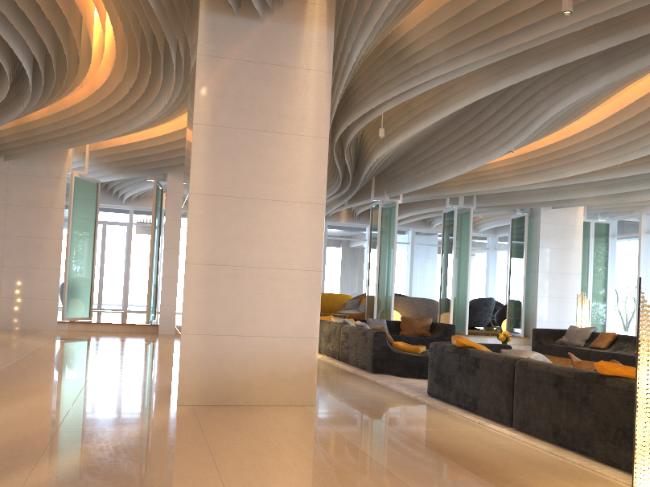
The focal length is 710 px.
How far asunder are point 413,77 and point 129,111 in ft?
16.2

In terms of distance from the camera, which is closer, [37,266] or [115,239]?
[37,266]

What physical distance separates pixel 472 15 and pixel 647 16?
5.18 ft

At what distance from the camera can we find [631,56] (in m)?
7.29

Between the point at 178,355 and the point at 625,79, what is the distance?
607 centimetres

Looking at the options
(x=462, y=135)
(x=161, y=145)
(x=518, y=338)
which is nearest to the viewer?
(x=462, y=135)

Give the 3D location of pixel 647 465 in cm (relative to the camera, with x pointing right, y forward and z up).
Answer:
(163, 350, -112)

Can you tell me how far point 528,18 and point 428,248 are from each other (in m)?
19.1

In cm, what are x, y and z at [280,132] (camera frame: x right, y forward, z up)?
(-41, 663, 102)

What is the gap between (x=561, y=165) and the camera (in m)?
13.4

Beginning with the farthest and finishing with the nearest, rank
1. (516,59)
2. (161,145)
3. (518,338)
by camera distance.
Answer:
(518,338) > (161,145) > (516,59)

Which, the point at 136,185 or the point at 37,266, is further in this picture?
the point at 136,185

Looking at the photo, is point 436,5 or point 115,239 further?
point 115,239

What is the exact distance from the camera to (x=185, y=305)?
20.8 feet

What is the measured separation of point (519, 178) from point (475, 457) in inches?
423

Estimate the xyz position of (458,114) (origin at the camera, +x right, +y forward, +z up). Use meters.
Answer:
(2.22, 11.82, 2.13)

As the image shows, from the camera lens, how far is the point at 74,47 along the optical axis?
10405 mm

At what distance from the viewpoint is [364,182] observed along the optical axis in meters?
16.1

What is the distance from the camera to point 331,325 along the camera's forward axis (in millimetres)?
11594

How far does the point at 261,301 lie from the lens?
21.3ft

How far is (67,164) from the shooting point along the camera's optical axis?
1559 cm

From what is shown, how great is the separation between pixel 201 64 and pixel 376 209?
11390mm

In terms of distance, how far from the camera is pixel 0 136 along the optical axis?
14437 millimetres
